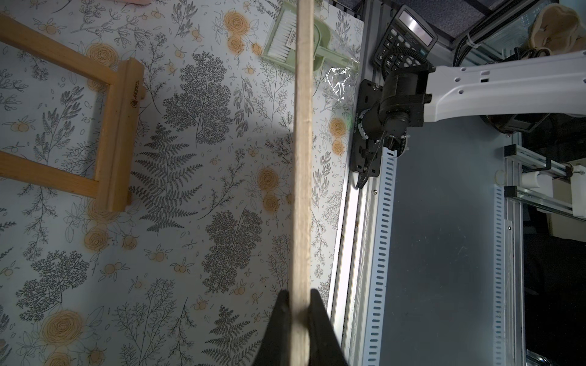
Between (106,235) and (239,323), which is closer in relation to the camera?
(106,235)

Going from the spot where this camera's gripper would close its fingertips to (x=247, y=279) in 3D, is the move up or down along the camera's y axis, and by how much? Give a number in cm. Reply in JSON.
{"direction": "down", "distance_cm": 10.2}

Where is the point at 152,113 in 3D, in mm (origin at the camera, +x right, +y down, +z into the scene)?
(-228, -102, 326)

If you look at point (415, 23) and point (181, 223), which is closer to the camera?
point (181, 223)

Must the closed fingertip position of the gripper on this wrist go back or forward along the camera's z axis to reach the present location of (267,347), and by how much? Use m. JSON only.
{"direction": "back", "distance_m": 0.032}

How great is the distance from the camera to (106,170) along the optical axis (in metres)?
0.260

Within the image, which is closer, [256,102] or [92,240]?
[92,240]

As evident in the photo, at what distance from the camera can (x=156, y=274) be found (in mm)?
304

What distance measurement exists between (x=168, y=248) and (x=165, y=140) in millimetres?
158

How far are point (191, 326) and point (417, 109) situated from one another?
0.458m

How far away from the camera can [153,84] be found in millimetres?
331

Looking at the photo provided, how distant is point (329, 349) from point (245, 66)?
418mm

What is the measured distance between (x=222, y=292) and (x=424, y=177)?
1.591 feet

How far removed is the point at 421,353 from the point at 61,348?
1.990 feet

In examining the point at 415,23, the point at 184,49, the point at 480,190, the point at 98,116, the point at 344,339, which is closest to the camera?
the point at 98,116

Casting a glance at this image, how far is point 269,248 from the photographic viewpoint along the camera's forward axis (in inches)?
14.14

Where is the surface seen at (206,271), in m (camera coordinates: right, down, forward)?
(-0.141, 0.133, 0.325)

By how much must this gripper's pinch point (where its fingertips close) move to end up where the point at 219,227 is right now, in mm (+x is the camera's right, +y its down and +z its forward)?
(-126, 20, 243)

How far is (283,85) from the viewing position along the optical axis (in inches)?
15.81

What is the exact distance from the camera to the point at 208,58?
362 millimetres

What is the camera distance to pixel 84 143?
29.5 centimetres

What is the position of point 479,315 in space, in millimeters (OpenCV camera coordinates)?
(444, 303, 496)

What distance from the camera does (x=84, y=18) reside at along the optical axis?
1.020 feet

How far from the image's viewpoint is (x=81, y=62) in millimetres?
235

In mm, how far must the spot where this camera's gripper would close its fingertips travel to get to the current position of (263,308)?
296

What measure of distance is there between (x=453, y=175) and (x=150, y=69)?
67.8 cm

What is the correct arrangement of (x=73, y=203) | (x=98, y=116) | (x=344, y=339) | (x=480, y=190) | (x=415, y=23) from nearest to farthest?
1. (x=73, y=203)
2. (x=98, y=116)
3. (x=344, y=339)
4. (x=415, y=23)
5. (x=480, y=190)
